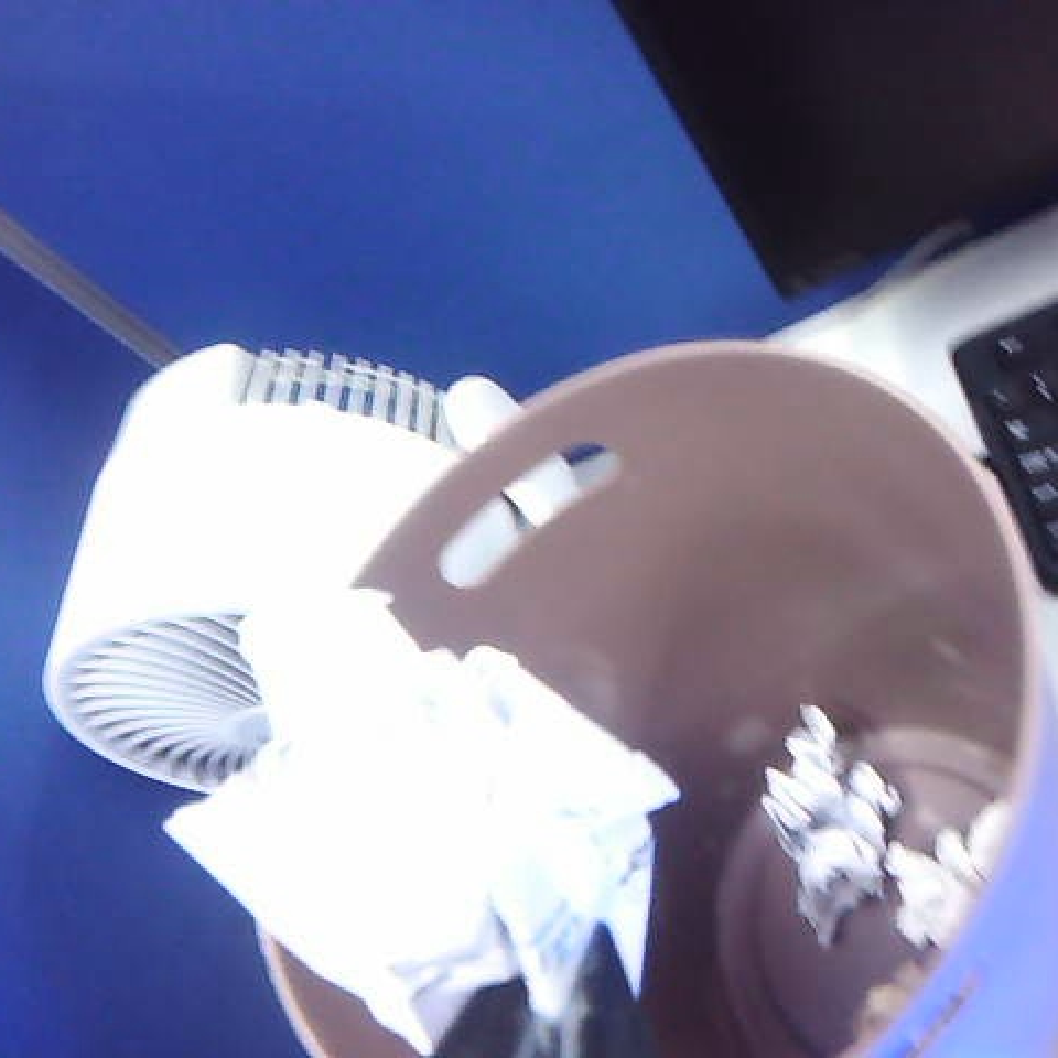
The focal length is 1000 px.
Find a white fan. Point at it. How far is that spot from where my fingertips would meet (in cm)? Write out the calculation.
Where the fingertips would meet: at (562, 932), depth ≈ 9.5 cm
White fan: at (261, 472), depth ≈ 40.4 cm
Ahead = object depth − fingertip depth = 40.4 − 9.5 = 30.9 cm
Right of the fingertips ≈ -15.1 cm
Down from the fingertips ≈ -6.2 cm
Total distance = √(ahead² + right² + down²) = √(30.9² + (-15.1)² + (-6.2)²) = 34.9 cm
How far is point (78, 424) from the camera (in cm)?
54.9
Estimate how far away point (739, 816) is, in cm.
45.1
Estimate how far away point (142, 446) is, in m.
0.428
